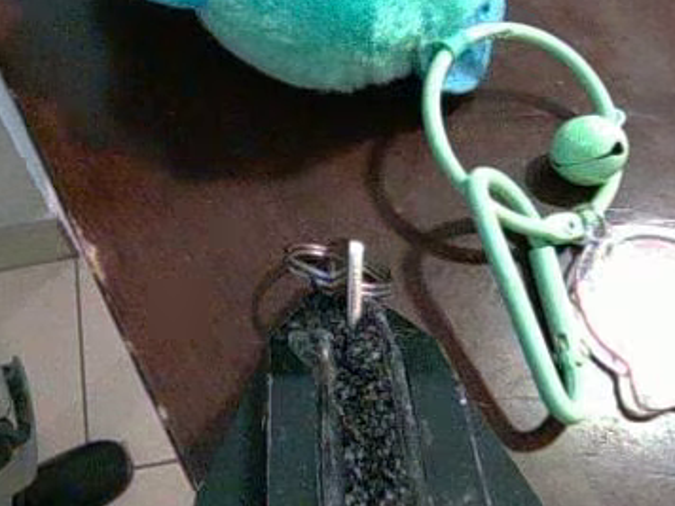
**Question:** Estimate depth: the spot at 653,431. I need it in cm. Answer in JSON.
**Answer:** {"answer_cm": 13.5}

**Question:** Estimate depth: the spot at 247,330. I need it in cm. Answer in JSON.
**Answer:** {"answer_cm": 13.7}

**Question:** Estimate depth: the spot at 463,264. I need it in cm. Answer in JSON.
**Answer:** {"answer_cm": 14.6}

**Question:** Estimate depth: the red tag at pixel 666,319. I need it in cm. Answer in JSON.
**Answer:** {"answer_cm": 14.5}

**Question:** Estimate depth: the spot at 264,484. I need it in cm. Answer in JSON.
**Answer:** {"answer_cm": 7.6}

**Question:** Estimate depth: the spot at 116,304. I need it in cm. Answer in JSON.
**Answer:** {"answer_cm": 13.8}

